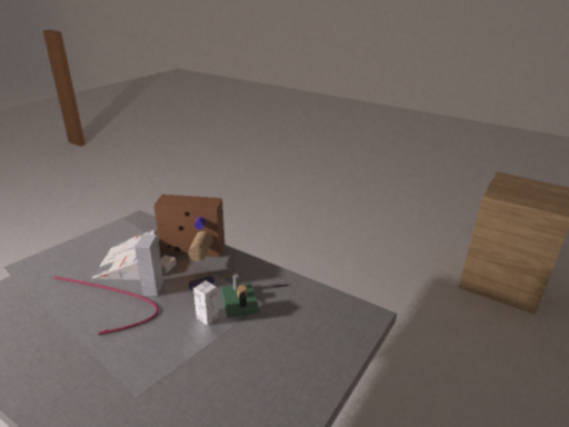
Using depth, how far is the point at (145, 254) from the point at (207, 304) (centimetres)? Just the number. 17.4
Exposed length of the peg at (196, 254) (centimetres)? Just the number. 6.8
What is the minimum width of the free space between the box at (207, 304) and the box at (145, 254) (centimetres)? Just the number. 12.2
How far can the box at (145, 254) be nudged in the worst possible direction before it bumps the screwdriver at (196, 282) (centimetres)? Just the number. 6.3
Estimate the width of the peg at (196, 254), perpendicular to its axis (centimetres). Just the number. 4.2
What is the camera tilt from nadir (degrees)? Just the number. 61
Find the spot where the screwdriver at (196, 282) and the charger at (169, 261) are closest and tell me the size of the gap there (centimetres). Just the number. 7.8
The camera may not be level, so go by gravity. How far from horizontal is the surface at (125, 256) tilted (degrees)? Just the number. 23
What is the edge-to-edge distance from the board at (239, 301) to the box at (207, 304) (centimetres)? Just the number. 1.7
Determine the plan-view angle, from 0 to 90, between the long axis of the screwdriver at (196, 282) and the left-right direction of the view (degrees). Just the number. 25
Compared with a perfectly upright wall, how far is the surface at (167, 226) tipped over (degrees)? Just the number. 0
